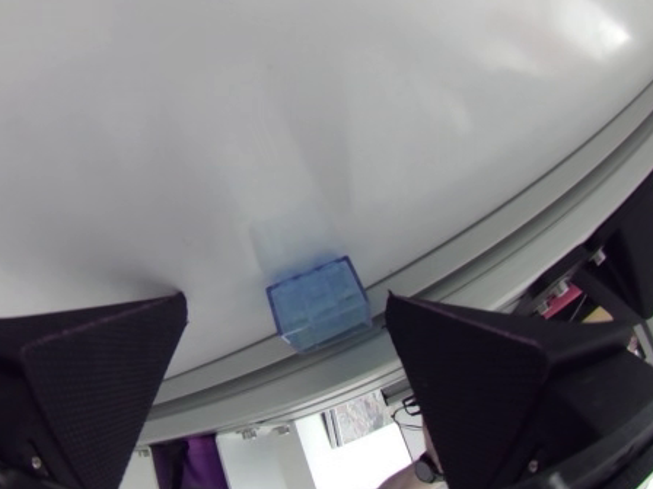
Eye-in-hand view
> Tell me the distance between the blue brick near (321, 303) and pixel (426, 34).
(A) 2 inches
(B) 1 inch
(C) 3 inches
C
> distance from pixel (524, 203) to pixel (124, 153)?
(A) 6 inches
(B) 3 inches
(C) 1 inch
A
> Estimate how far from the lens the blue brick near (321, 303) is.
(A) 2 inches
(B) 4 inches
B
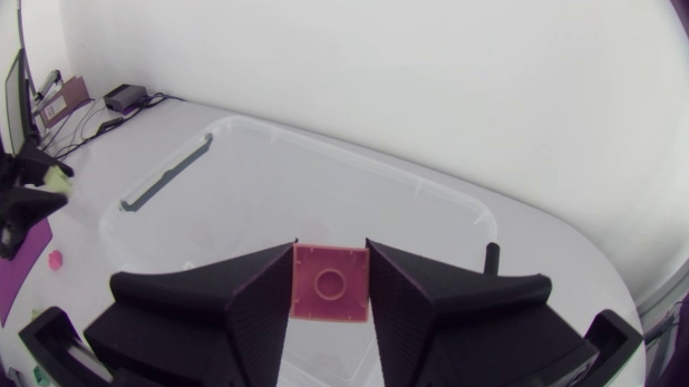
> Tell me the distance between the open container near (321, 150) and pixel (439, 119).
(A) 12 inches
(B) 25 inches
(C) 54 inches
A
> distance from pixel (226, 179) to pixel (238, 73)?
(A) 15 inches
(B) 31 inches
A
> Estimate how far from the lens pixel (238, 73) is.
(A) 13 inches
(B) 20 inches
B
